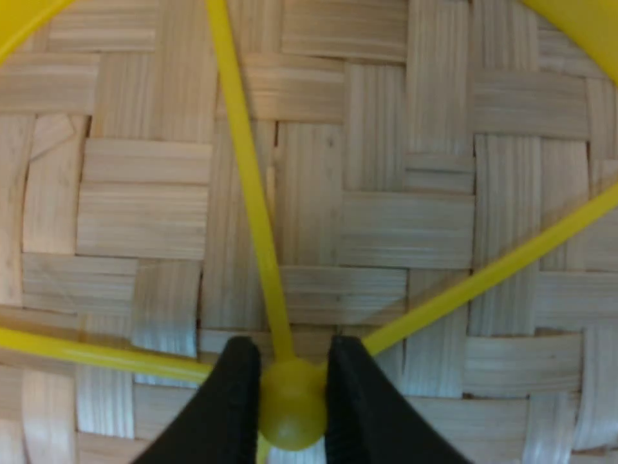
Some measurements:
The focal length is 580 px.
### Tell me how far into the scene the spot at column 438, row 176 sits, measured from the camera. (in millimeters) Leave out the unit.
123

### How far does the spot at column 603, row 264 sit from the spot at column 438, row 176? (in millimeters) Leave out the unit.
41

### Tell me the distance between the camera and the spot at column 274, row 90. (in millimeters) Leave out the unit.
119

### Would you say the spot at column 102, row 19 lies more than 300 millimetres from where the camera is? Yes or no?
No.

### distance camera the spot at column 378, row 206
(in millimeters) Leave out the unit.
122

